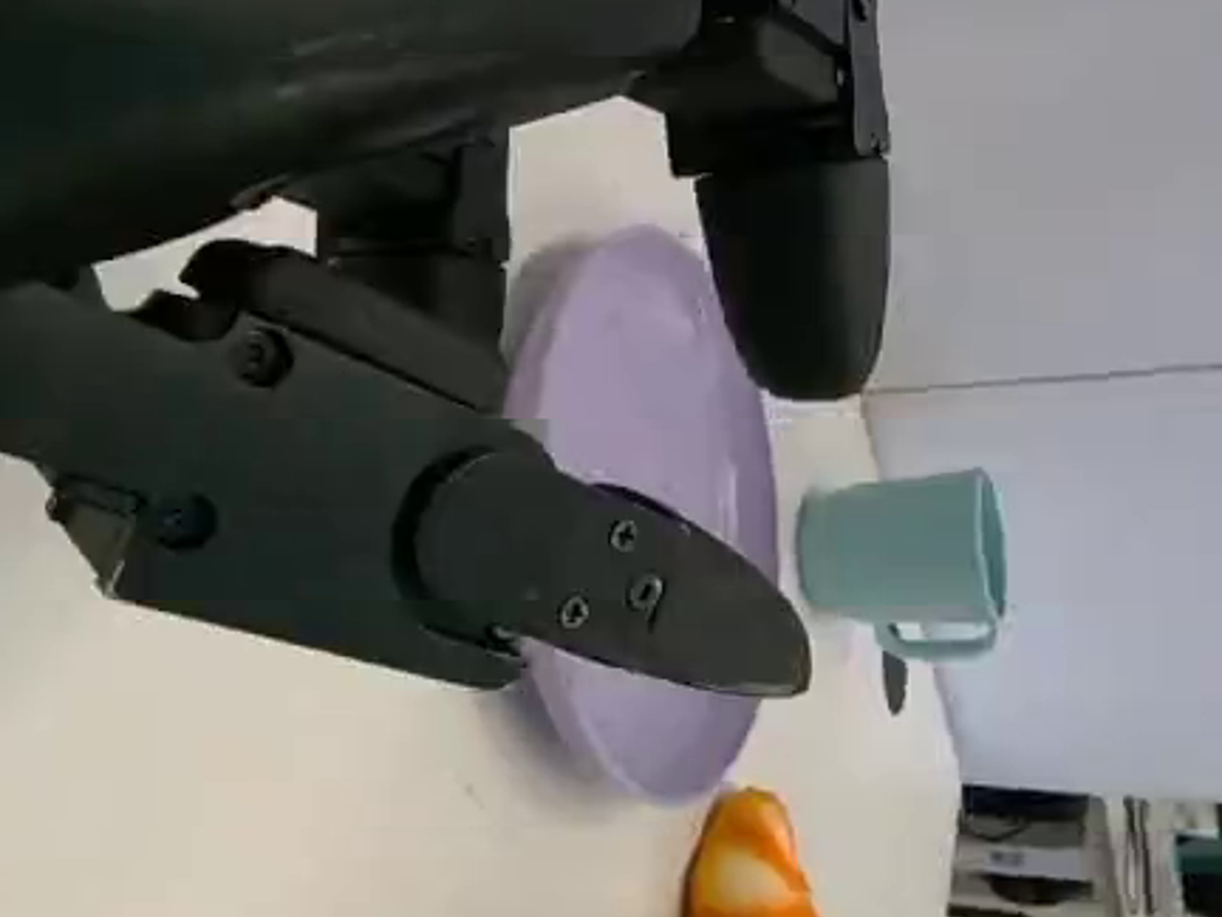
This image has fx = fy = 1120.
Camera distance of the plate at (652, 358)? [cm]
roughly 45.5cm
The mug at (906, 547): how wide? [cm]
roughly 11.5cm
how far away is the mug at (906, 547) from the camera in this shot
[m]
roughly 0.579m
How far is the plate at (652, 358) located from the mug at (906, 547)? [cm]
roughly 20.3cm
